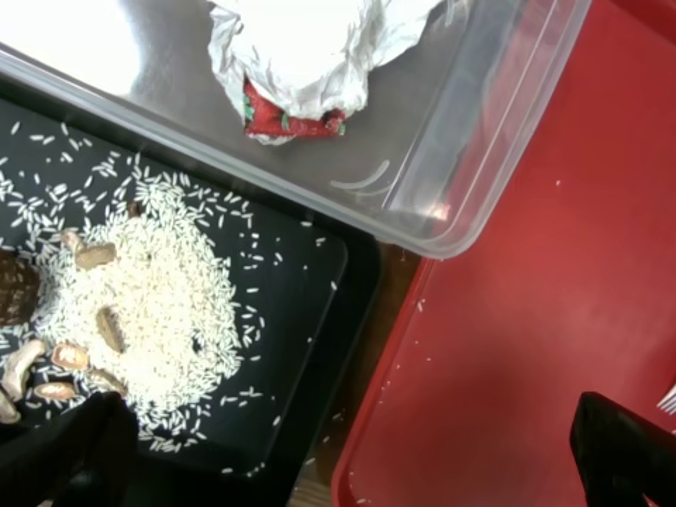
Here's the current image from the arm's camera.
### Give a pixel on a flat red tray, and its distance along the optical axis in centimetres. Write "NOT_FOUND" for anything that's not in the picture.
(537, 354), 32.2 cm

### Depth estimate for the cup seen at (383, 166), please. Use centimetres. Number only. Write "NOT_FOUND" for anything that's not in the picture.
NOT_FOUND

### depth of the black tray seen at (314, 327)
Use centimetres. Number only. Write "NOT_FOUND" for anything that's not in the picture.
28.8

